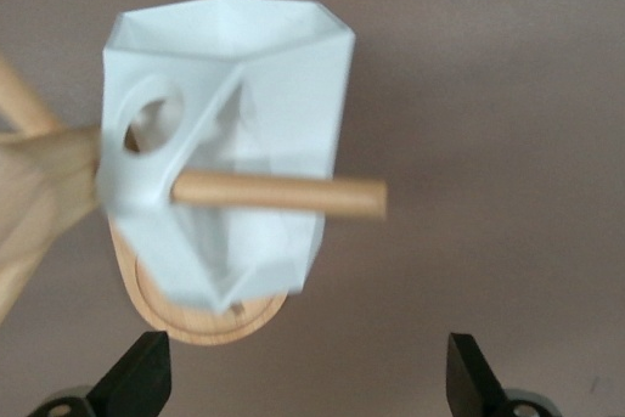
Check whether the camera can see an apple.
No
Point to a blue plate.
Can't see any blue plate
